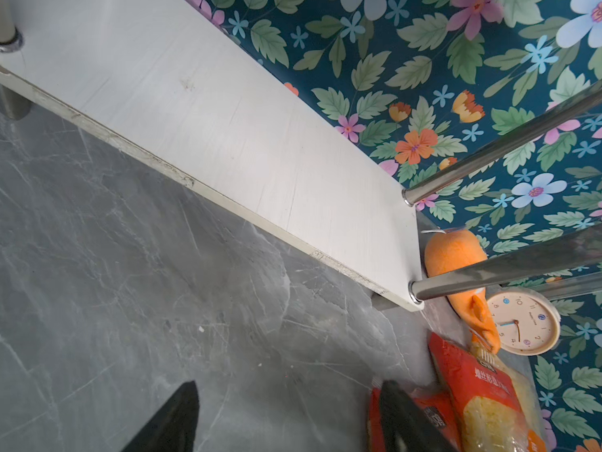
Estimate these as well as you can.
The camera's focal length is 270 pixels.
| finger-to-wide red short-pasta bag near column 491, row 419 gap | 43.6 cm |
